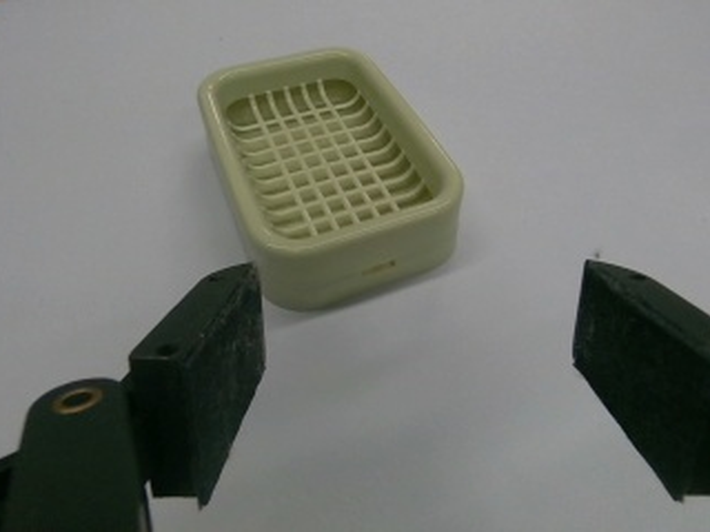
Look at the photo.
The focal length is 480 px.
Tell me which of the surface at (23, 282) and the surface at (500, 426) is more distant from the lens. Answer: The surface at (23, 282)
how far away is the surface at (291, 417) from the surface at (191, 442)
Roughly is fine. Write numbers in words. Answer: Nine centimetres
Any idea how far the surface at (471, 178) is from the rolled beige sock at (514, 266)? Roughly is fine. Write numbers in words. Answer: No rolled beige sock visible
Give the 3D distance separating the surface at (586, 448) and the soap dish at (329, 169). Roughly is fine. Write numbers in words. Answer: Fourteen centimetres
